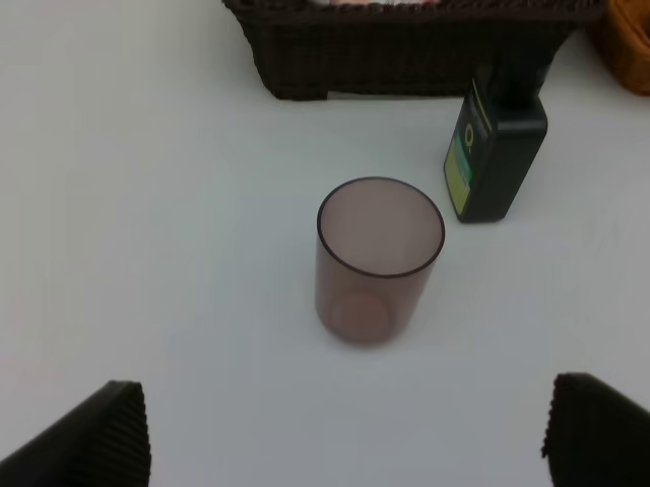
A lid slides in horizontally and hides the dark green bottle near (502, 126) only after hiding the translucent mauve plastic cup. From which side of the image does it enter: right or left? Left.
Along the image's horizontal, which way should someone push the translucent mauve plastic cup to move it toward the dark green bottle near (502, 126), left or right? Right.
